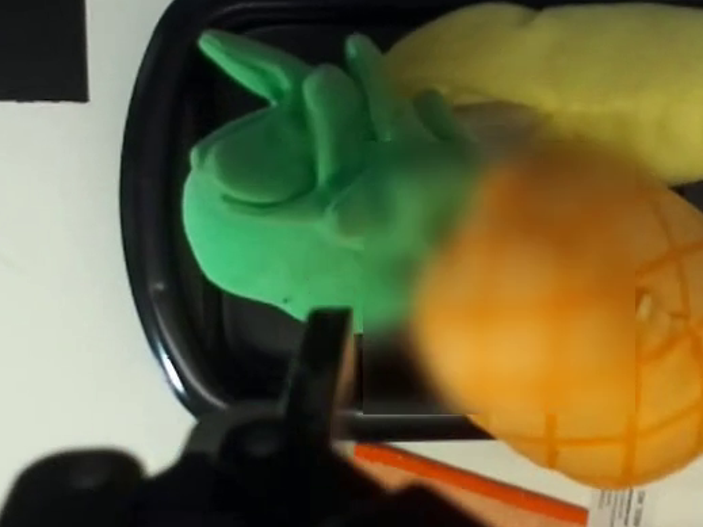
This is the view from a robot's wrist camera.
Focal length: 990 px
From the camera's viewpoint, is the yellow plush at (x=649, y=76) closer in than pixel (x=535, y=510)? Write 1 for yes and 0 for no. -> 1
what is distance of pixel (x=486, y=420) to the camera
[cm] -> 25.7 centimetres
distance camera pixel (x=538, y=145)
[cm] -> 28.0 centimetres
